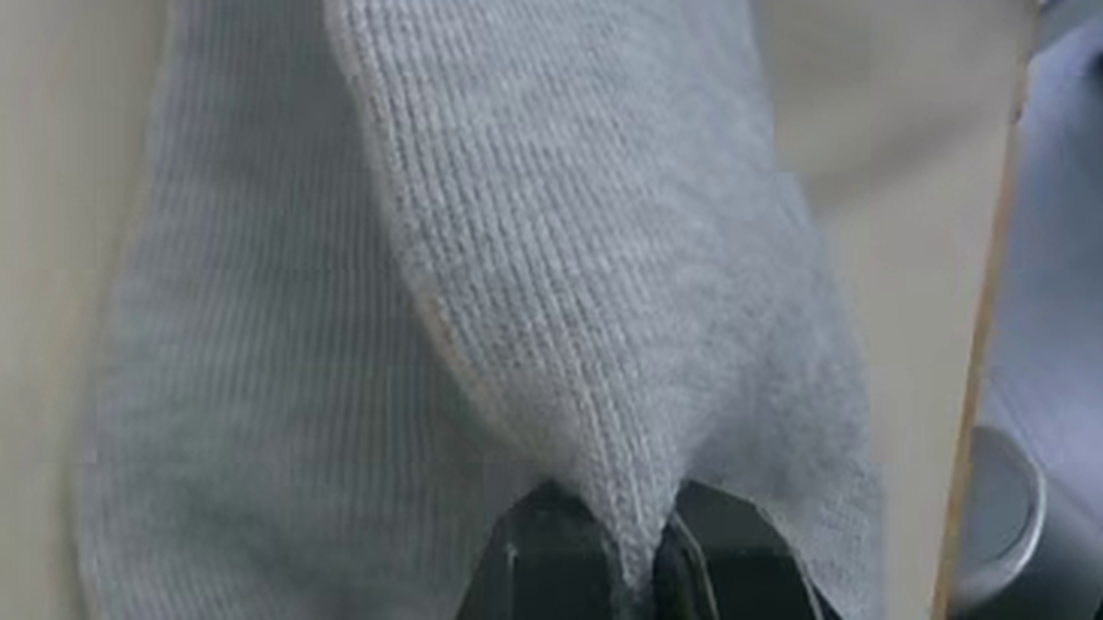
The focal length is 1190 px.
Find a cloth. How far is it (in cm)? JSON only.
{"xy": [472, 246], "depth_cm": 8.7}
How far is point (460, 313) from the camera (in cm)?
8.5
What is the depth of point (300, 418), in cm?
11.5
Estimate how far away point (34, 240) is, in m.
0.125
